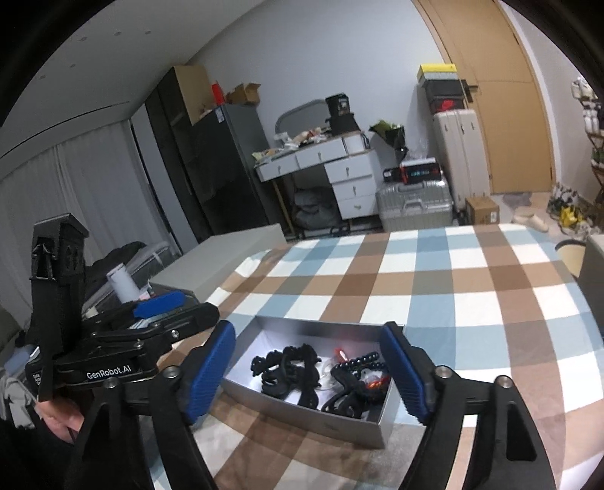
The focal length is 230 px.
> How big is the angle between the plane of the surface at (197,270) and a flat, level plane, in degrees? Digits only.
2
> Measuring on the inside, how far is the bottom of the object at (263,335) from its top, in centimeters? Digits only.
6
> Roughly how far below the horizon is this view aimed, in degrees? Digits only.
20
